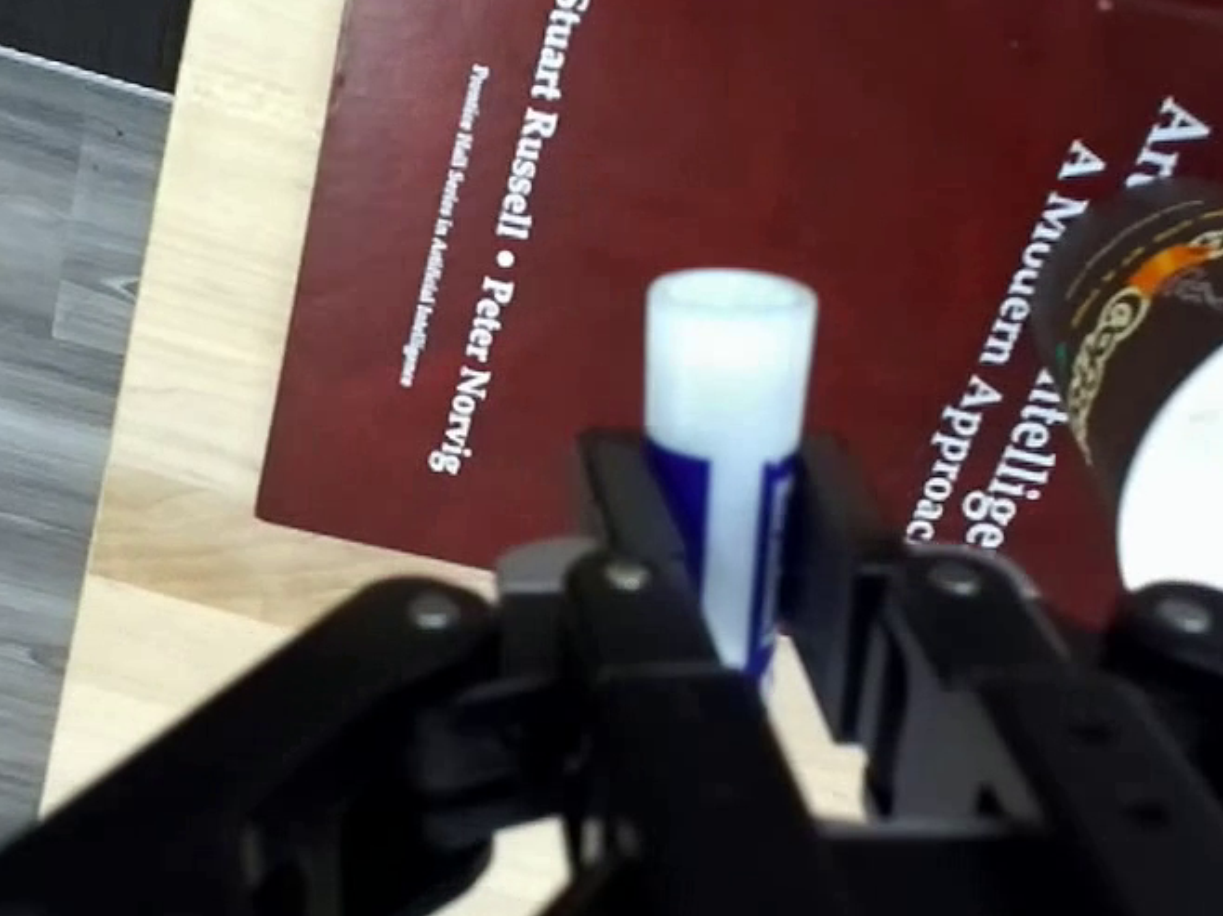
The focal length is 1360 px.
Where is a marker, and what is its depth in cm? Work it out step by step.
Location: (729, 318)
Endpoints: (652, 463), (793, 478)
Size in pixels = √((793 - 652)² + (478 - 463)²) = 142 px
Actual size ≈ 1.7 cm
Distance from the camera = focal length × actual size / size in pixels = 1360 × 1.7 / 142 = 16.3 cm
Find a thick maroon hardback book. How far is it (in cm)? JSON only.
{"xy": [712, 52], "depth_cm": 32.2}
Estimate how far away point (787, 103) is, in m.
0.33
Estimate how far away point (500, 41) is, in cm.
32.4
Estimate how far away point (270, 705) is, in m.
0.11
